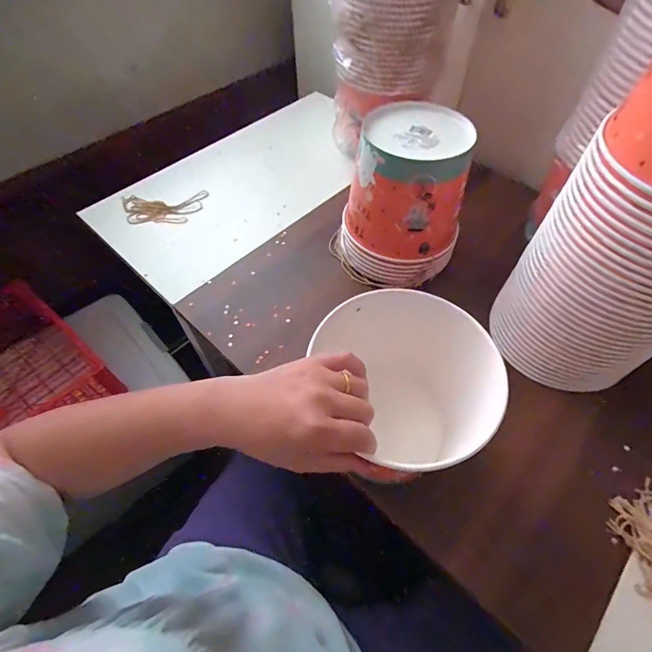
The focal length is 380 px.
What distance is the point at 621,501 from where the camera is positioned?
375 mm

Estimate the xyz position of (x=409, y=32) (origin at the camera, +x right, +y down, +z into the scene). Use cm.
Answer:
(11.4, -40.3, 52.1)

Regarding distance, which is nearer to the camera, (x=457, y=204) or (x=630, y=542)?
(x=630, y=542)

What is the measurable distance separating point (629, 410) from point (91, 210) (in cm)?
81.4

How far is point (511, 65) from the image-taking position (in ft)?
2.267

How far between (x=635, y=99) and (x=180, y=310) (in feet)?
1.658

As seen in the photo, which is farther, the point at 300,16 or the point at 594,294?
the point at 300,16

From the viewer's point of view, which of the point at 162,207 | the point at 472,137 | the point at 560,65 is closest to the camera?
the point at 472,137

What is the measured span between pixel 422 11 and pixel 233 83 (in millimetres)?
664

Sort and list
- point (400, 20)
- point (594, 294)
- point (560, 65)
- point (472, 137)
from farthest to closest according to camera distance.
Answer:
point (560, 65) → point (400, 20) → point (472, 137) → point (594, 294)

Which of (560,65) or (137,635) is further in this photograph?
(560,65)

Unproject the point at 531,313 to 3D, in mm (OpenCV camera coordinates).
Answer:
(231, -14, 427)

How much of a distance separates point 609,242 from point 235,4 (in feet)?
3.162

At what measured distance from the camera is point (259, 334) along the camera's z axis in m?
0.496

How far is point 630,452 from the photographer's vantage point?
406mm

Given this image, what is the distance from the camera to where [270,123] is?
2.573 feet

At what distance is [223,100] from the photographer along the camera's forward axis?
1.013 meters

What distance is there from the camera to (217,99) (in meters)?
0.989

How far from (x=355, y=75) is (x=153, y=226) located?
0.396 m

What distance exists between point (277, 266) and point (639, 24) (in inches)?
18.58

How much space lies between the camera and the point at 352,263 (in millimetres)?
551

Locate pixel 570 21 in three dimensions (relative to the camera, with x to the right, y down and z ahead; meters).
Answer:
(0.422, -0.524, 0.654)

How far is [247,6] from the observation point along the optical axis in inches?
35.13
